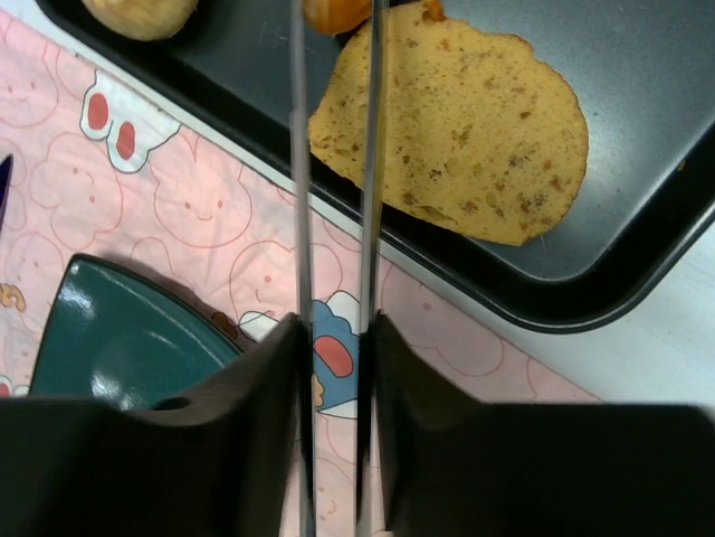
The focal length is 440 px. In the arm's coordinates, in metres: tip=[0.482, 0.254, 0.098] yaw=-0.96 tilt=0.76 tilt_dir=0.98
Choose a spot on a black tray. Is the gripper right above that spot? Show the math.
Black tray: pixel (637, 58)
Spot straight below the gripper: (394, 282)
Error right in the picture ≈ 0.095 m
Error up in the picture ≈ 0.096 m
Picture right, in the arm's axes = (cos(yaw), sin(yaw)) = (cos(-0.96), sin(-0.96)) = (0.574, -0.819)
Picture up, in the arm's axes = (-sin(yaw), cos(yaw)) = (0.819, 0.574)
Move = error right × picture right + error up × picture up = 0.095 × (0.574, -0.819) + 0.096 × (0.819, 0.574) = (0.133, -0.023) m
Target = tip + move = (0.482, 0.254) + (0.133, -0.023) = (0.615, 0.231) m
Length of the move = √(0.133² + (-0.023)²) = 0.135 m
Lined up (within 0.02 m)? 0.135 ≥ 0.02, so no
